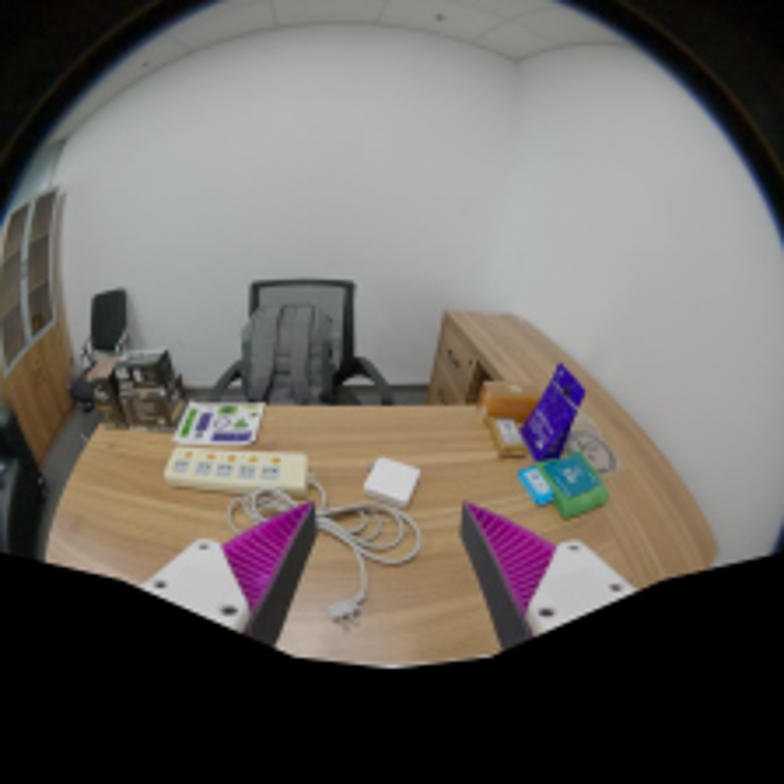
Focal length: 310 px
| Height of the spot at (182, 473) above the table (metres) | 0.035 |
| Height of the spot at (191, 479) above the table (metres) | 0.032 |
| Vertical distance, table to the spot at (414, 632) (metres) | 0.000 |
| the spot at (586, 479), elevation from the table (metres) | 0.030 |
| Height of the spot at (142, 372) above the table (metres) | 0.146 |
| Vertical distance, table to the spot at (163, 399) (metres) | 0.086 |
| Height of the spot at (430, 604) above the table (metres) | 0.000 |
